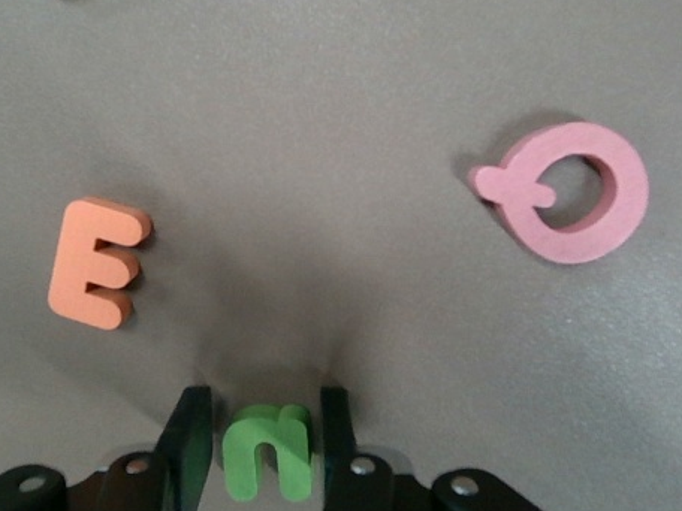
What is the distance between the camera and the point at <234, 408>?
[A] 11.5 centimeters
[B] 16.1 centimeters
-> B
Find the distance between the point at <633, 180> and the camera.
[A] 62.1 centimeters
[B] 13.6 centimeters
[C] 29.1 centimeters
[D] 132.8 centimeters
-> B
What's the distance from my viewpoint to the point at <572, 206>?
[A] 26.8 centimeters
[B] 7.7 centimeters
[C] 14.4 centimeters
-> C
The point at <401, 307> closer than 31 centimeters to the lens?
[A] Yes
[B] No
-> A
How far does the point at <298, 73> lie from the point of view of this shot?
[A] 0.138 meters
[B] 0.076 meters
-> A
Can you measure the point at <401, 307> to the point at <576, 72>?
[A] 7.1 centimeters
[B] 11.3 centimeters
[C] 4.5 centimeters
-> A
